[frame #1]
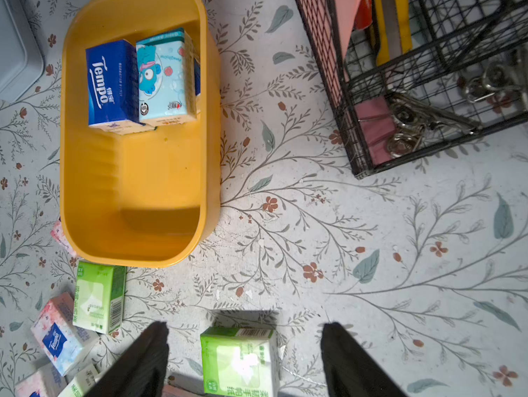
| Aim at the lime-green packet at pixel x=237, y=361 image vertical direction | down |
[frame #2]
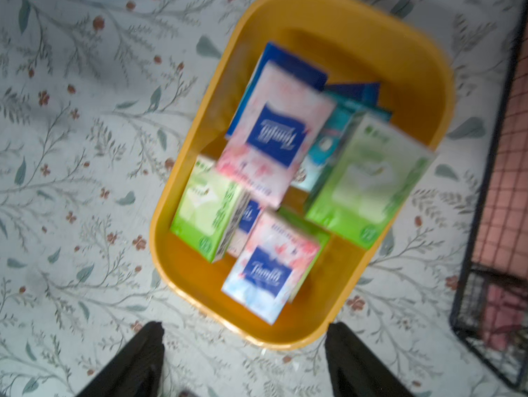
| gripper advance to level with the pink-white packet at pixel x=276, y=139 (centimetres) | 9.6 |
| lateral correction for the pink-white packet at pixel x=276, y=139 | right |
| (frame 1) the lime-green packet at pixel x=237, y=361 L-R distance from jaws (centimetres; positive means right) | -1.0 |
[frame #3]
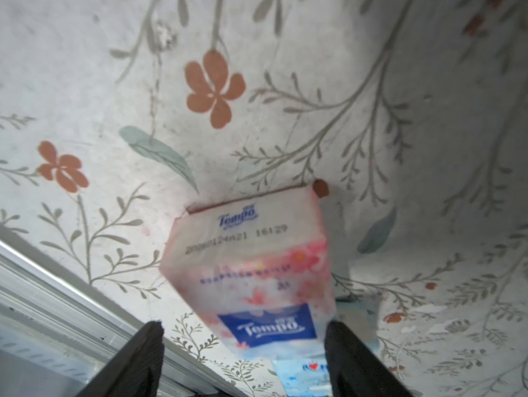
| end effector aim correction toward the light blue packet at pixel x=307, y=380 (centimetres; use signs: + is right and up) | (3.2, -5.2) |
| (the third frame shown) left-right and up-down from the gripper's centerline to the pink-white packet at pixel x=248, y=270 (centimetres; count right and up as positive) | (0.0, 4.0) |
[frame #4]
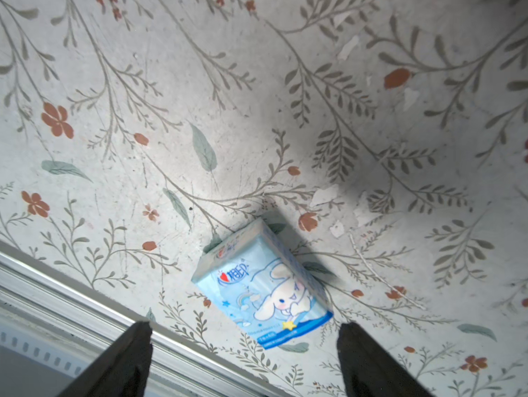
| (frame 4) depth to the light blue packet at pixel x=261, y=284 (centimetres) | 13.2 |
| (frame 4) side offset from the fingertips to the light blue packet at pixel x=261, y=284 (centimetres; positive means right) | 0.7 |
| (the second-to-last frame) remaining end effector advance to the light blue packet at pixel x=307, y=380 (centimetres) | 1.2 |
